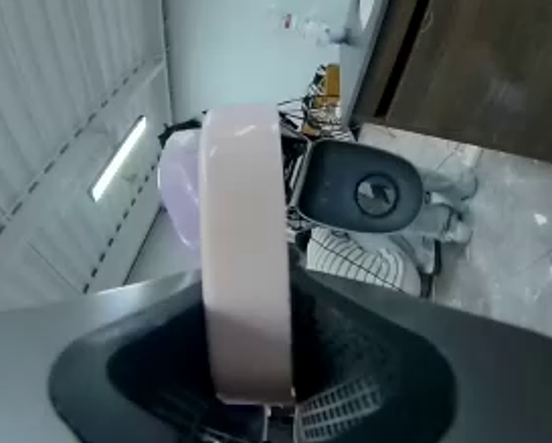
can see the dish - Yes
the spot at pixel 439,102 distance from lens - 58 cm
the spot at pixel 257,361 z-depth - 7 cm
